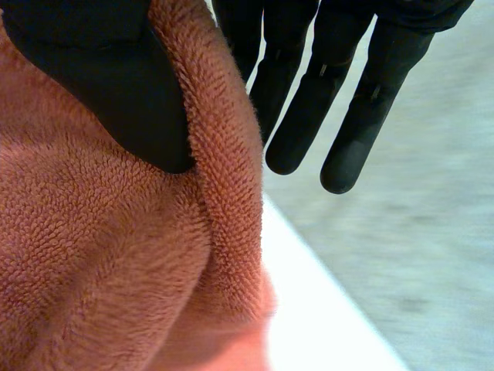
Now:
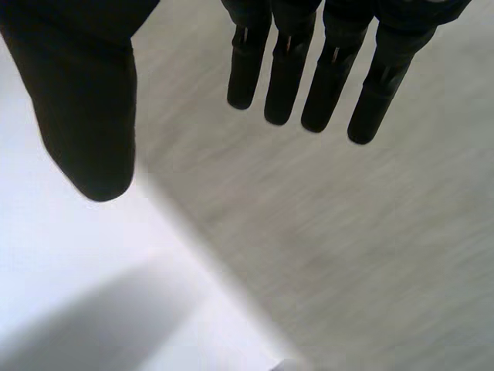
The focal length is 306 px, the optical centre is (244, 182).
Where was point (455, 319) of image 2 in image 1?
out of view
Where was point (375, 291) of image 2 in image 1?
out of view
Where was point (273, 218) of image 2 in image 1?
out of view
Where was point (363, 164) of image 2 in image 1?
out of view
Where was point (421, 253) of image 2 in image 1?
out of view
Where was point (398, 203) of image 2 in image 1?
out of view
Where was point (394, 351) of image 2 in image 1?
out of view
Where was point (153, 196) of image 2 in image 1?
[333, 267]
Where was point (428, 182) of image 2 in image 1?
out of view
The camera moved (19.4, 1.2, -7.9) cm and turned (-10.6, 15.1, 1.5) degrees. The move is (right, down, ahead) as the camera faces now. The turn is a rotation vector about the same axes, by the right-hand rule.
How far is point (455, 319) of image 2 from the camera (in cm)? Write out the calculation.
Match in image 1: out of view, so can't triangulate
Depth by eye ~ 46.2 cm
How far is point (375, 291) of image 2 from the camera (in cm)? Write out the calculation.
Match in image 1: out of view, so can't triangulate
Depth by eye ~ 50.2 cm
